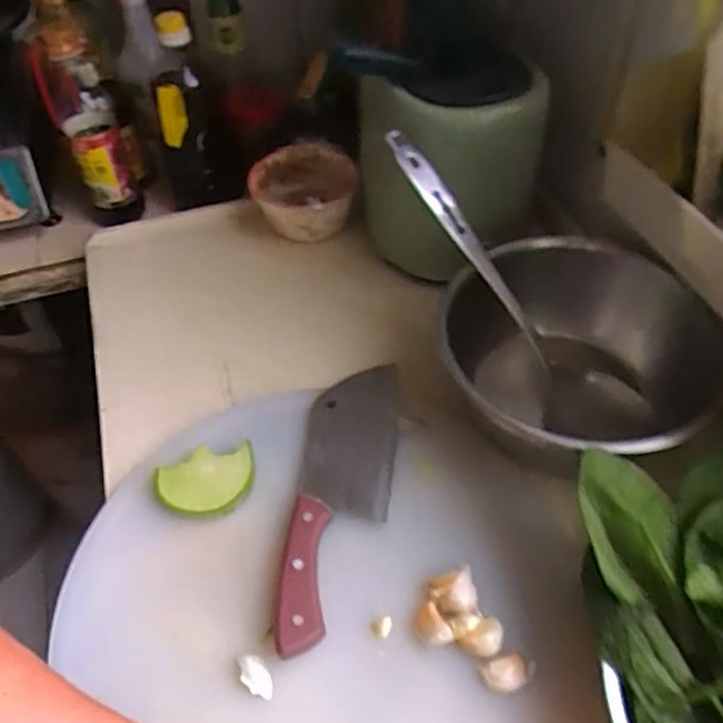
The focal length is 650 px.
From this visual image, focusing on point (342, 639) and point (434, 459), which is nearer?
point (342, 639)

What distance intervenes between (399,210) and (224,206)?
263mm

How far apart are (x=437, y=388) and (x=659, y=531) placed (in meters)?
0.228

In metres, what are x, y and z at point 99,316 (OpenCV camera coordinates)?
(-0.275, -0.047, 0.683)

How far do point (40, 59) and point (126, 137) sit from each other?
12.2 centimetres

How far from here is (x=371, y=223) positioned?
0.698 m

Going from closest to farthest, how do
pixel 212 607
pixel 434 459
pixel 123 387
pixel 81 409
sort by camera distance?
pixel 212 607, pixel 434 459, pixel 123 387, pixel 81 409

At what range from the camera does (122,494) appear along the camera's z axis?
54.2 cm

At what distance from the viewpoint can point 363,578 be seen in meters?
0.487

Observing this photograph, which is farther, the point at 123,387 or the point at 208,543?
the point at 123,387

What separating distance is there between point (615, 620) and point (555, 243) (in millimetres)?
331

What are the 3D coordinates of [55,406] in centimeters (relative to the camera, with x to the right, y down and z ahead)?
(-48.0, 7.0, 102.3)

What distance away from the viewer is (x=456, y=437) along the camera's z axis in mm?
571

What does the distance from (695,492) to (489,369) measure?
266 millimetres

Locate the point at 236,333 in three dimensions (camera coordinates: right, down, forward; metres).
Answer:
(-0.130, -0.030, 0.677)

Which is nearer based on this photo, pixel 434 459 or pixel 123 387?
pixel 434 459

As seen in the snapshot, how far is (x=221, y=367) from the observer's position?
0.649 metres

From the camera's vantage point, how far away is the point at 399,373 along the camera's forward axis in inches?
24.00

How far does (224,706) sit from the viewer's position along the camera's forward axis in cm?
43.4

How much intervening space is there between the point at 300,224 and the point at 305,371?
0.606 ft

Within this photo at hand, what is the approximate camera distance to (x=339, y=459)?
1.832 feet

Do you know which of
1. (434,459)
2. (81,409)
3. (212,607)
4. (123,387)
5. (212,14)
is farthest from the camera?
(81,409)

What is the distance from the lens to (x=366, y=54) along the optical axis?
1.784 feet
